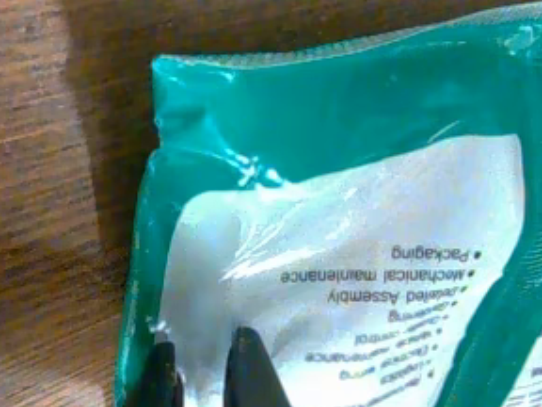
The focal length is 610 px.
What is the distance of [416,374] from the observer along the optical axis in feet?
0.385

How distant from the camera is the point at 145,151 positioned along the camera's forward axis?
0.076 metres

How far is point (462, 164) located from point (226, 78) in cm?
4.5

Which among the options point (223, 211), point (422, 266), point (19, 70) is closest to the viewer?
point (19, 70)

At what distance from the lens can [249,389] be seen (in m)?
0.076

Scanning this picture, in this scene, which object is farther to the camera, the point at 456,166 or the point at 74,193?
the point at 456,166

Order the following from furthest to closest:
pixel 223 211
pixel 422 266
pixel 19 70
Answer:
pixel 422 266, pixel 223 211, pixel 19 70

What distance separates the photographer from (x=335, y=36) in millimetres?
86

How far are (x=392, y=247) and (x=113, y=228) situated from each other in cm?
4.5

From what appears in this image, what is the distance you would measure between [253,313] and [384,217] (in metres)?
0.025

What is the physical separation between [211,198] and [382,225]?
3.0 centimetres

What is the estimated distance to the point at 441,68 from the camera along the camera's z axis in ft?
0.295

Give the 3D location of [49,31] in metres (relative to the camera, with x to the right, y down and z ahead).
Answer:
(-0.023, -0.018, 0.061)

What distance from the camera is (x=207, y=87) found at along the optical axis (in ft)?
0.238

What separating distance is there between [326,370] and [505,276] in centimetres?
3.8

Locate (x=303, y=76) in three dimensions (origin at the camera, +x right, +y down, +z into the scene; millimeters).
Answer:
(4, -16, 79)

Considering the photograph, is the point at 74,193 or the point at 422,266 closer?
the point at 74,193

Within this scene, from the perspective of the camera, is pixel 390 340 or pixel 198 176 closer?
pixel 198 176

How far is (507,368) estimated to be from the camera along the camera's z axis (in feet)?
0.430

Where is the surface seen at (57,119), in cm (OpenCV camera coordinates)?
(-2.4, -0.9, 6.6)

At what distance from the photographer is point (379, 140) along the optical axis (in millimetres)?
90

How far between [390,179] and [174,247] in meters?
0.034

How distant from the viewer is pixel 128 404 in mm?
73
